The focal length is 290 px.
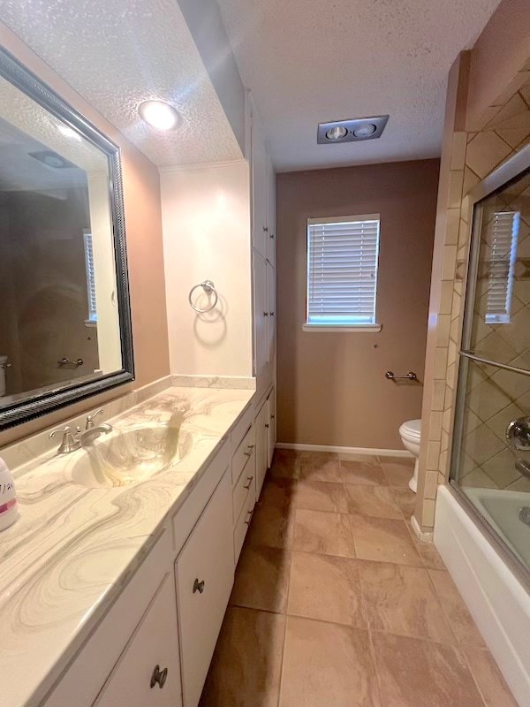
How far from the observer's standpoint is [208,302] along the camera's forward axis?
1.69m

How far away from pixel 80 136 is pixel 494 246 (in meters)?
1.89

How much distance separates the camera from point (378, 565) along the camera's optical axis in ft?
4.89

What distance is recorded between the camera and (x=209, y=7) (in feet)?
3.30

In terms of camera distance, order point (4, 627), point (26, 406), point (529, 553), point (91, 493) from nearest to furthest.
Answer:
1. point (4, 627)
2. point (91, 493)
3. point (26, 406)
4. point (529, 553)

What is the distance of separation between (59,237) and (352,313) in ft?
6.73

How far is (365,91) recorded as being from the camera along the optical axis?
1.50m

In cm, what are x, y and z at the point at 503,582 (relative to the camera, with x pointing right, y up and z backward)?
(87, -83, -106)

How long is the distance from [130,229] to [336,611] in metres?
1.96

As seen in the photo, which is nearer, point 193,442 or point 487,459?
point 193,442

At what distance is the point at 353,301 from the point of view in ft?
8.04

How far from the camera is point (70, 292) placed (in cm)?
112

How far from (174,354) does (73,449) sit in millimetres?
858

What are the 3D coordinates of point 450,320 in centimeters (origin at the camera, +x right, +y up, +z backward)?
(93, 17, -146)

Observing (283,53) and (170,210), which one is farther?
(170,210)

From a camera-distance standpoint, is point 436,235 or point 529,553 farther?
point 436,235

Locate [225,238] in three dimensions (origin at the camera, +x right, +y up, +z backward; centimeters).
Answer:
(-22, 64, -161)

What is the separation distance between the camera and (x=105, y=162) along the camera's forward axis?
122 centimetres

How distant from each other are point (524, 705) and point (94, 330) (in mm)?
1988

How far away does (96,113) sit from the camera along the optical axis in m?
1.15

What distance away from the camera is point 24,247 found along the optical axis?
3.09 ft

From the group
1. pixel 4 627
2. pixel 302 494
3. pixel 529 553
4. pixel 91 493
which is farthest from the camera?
pixel 302 494

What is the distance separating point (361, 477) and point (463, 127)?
2200 mm
